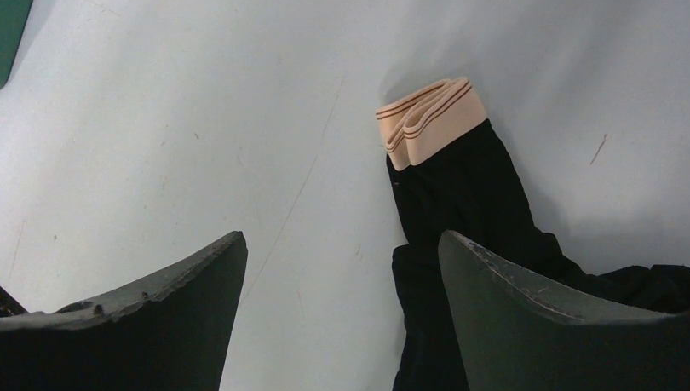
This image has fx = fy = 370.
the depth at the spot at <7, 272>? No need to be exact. 38 cm
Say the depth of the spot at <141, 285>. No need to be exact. 9 cm
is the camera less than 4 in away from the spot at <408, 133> no
